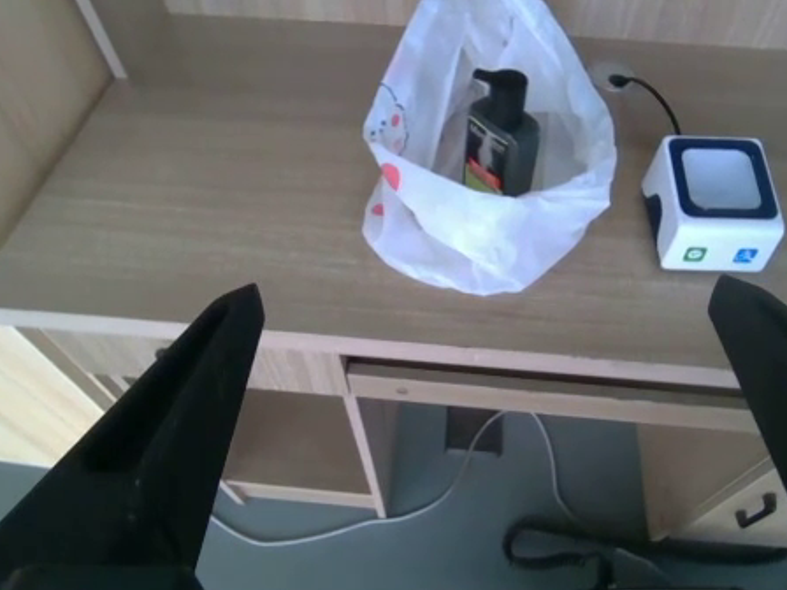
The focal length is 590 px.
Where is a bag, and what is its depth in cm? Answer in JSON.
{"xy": [471, 241], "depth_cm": 44.3}
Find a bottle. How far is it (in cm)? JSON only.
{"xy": [503, 136], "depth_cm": 46.9}
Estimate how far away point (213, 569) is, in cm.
101.8
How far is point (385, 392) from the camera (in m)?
0.583
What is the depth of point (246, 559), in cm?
102.1
